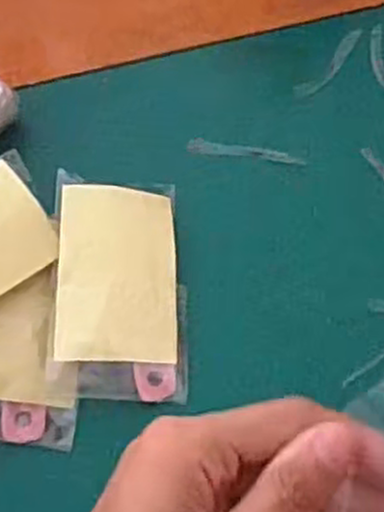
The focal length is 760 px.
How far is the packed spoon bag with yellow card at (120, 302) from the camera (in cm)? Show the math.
Endpoints: (120, 186), (118, 400)
True size ≈ 10.9 cm
Apparent size = √((120 − 118)² + (400 − 186)²) = 214 px
Distance = focal length × true size / apparent size = 760 × 10.9 / 214 = 38.7 cm
